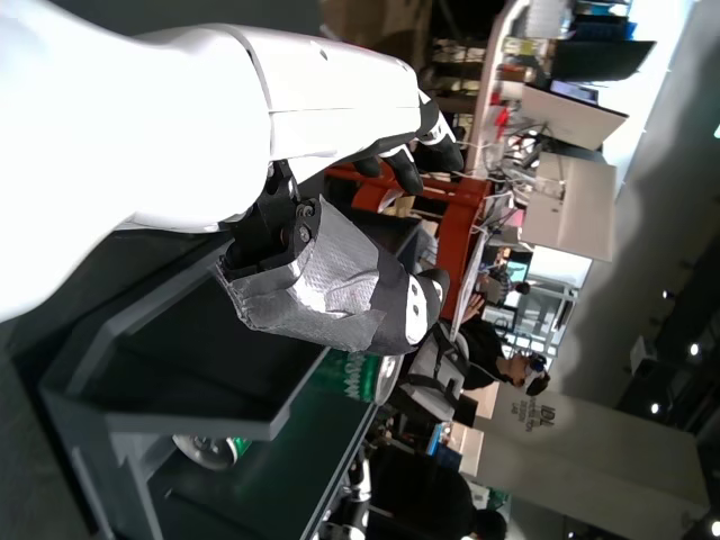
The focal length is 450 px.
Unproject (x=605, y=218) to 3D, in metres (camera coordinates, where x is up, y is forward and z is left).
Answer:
(0.191, 1.621, -0.866)

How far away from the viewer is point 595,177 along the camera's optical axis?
1.757 metres

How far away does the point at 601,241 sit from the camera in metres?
1.556

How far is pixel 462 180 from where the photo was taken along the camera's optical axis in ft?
4.674

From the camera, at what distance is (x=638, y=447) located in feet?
19.028

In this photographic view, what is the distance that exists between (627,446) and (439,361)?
208.21 inches

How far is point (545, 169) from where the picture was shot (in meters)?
1.791

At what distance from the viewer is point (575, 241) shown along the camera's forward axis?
1.562 meters

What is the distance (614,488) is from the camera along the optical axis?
5506mm

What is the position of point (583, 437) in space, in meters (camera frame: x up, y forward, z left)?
(-2.248, 5.958, -2.884)

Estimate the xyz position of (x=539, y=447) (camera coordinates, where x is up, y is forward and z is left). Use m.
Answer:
(-2.348, 5.874, -2.255)

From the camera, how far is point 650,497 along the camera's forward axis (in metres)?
5.321

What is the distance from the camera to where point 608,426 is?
19.865 feet
